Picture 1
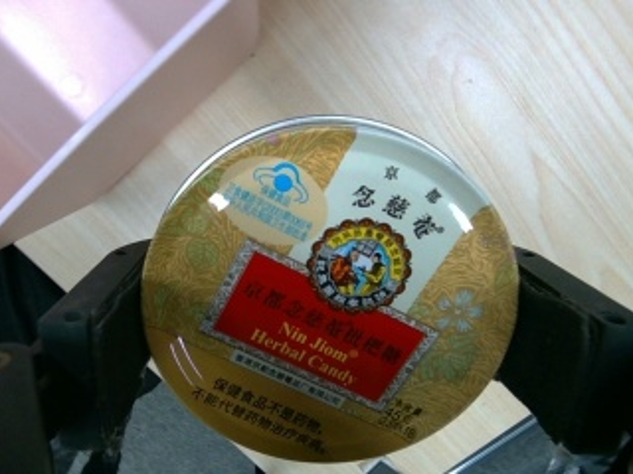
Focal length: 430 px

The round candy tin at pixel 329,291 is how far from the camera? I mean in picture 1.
7.0 cm
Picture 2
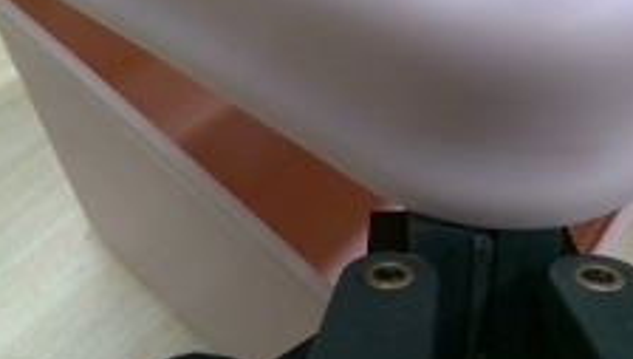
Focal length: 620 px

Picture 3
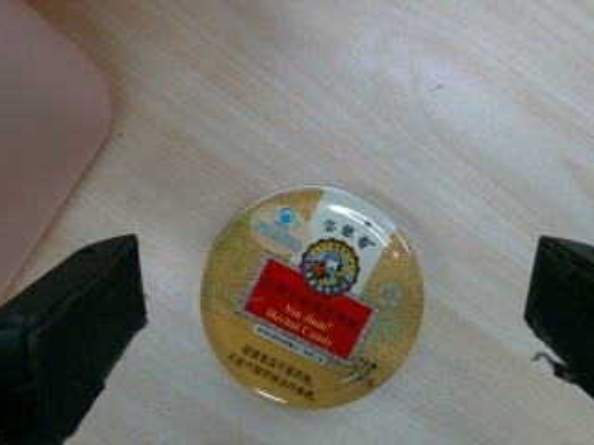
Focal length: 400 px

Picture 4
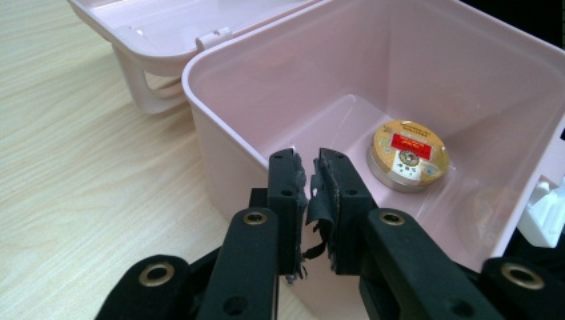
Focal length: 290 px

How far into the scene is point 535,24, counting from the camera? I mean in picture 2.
7.1 cm
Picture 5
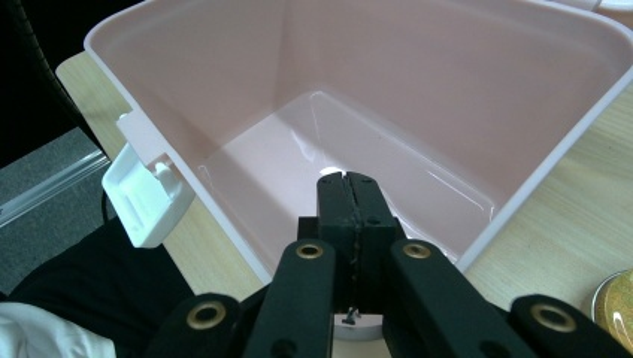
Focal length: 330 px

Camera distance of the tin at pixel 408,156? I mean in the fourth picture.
25.9 cm
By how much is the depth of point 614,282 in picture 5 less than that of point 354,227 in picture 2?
9.0 cm
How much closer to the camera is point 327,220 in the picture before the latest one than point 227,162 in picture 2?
18.2 cm
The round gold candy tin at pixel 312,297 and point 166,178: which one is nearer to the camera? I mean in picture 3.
the round gold candy tin at pixel 312,297
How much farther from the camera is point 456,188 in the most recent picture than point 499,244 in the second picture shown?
15.2 cm
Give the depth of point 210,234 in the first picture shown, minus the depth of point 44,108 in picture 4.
-20.9 cm
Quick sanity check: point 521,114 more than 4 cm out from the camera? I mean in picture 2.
yes
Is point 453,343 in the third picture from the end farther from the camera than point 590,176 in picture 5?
no
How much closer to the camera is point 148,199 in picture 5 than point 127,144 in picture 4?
13.6 cm
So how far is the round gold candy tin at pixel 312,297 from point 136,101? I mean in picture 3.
9.4 cm
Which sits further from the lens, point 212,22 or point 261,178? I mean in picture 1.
point 212,22
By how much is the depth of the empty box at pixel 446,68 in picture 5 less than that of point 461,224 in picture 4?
6.0 cm
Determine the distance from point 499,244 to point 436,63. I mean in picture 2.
2.8 cm
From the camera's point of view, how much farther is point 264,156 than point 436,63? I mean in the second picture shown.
20.3 cm
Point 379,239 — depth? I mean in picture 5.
7.8 cm
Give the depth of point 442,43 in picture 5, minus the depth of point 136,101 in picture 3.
3.9 cm
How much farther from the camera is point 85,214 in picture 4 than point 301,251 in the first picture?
15.6 cm
